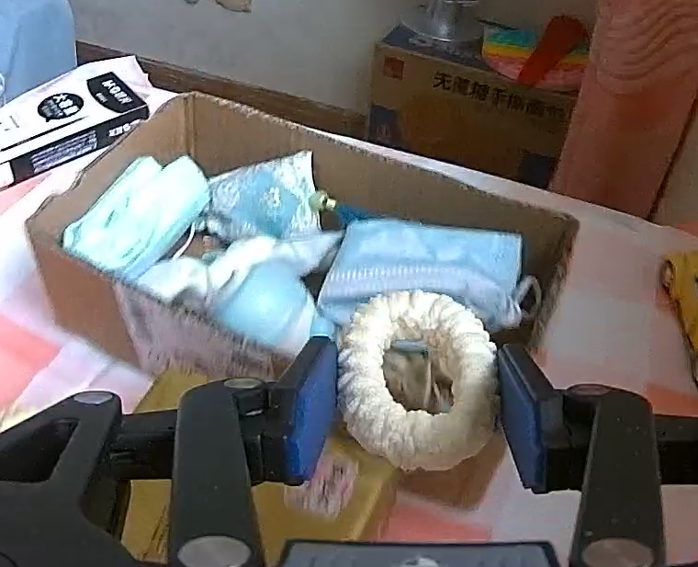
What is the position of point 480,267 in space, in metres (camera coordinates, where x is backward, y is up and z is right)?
(-0.286, 0.006, 0.056)

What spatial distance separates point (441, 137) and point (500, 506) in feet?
2.885

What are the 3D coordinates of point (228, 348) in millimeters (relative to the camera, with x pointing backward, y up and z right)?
(-265, -26, -47)

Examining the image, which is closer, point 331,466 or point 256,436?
point 256,436

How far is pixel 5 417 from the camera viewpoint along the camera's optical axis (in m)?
0.294

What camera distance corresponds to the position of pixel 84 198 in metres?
0.315

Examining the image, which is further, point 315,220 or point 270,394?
point 315,220

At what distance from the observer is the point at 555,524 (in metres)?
0.275

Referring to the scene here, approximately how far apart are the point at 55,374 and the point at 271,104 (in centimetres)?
120.7

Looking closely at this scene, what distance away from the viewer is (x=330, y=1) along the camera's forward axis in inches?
49.69

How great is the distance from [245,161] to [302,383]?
0.935 ft

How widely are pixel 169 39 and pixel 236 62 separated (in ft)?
0.612

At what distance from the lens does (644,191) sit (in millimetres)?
839

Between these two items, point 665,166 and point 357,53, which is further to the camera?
point 357,53

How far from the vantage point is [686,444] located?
3.39 inches

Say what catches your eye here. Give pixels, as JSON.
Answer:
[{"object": "fluffy cream ring", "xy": [417, 378]}]

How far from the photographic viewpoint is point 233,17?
1.364 metres

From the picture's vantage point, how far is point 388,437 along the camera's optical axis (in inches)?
5.24
